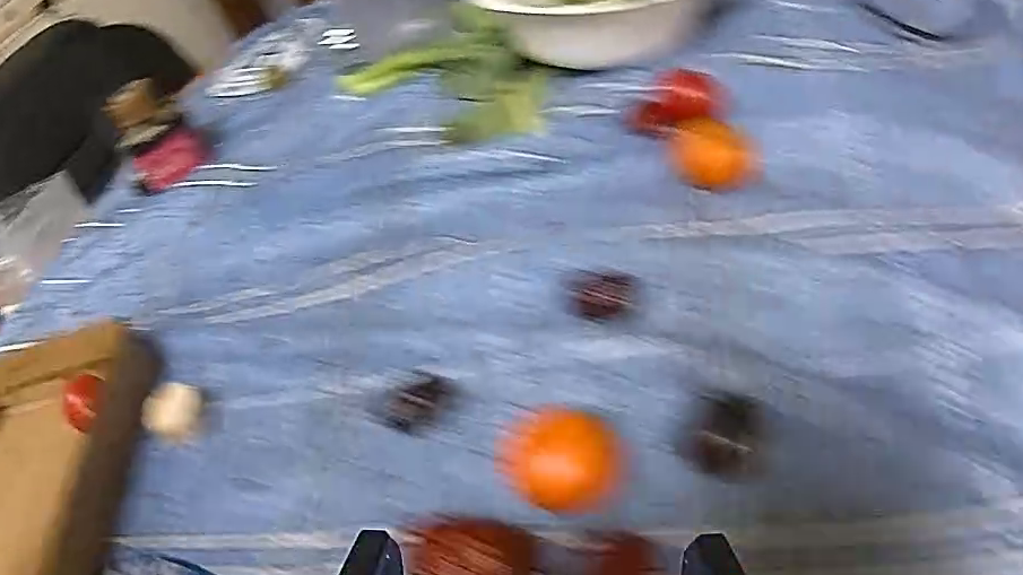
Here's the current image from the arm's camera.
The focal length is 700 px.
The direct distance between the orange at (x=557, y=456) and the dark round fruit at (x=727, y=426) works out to 0.052 m.
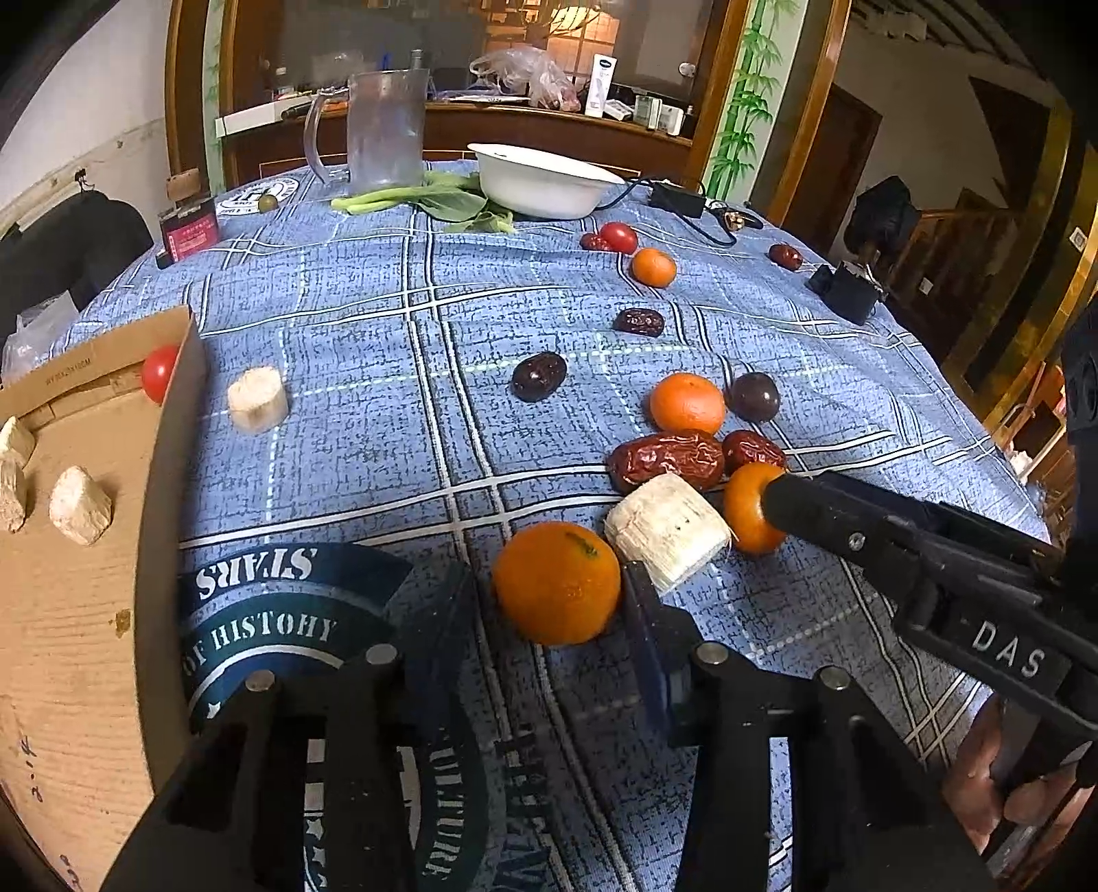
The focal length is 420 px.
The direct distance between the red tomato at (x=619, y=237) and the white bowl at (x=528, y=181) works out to 0.092 m.
